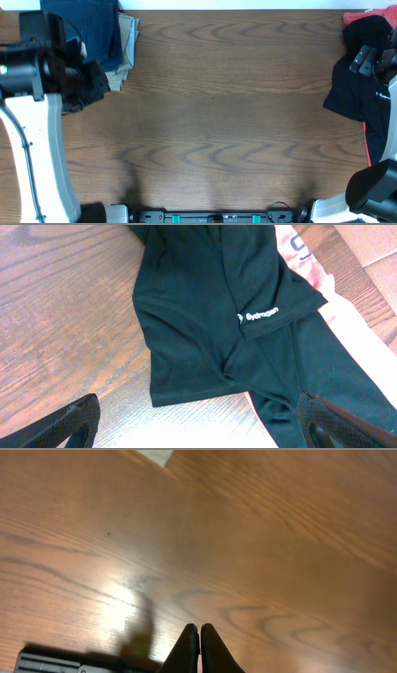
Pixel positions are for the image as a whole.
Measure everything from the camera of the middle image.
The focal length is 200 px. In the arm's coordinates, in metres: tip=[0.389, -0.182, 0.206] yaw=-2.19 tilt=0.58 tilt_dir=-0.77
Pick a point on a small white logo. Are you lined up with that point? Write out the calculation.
Small white logo: at (240, 318)
Where the gripper would land: (183, 379)
Gap right in the picture ≈ 0.083 m
Gap up in the picture ≈ 0.091 m
Picture right, in the arm's axes = (cos(yaw), sin(yaw)) = (cos(-2.19), sin(-2.19)) = (-0.580, -0.814)
Picture up, in the arm's axes = (-sin(yaw), cos(yaw)) = (0.814, -0.580)
Move = gap right * picture right + gap up * picture up = 0.083 * (-0.580, -0.814) + 0.091 * (0.814, -0.580) = (0.026, -0.120) m
Target = tip + move = (0.389, -0.182) + (0.026, -0.120) = (0.415, -0.302) m
Length of the move = sqrt(0.026^2 + (-0.120)^2) = 0.123 m
Lined up (within 0.02 m)? 0.123 >= 0.02, so no
